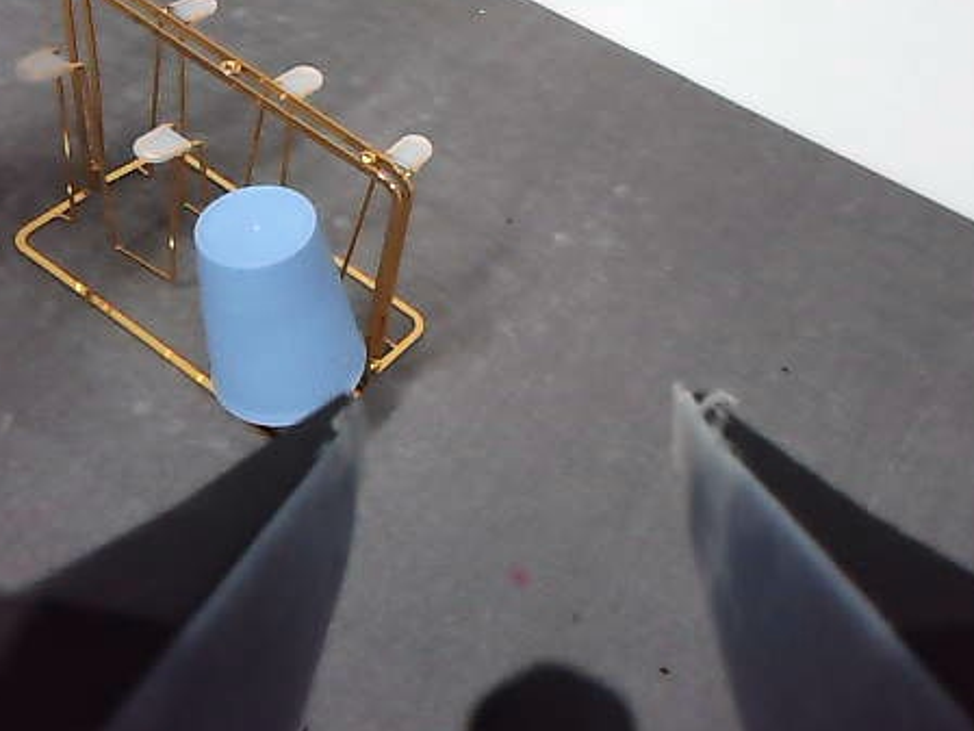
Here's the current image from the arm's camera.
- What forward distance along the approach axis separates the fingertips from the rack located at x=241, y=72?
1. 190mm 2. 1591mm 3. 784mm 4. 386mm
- 4
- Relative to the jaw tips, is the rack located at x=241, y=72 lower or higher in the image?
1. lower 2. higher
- 2
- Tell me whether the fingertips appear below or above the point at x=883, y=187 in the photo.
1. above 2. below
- 2
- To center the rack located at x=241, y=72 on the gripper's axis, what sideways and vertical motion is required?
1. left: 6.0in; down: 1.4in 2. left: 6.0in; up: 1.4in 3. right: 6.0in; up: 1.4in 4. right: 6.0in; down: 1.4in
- 1
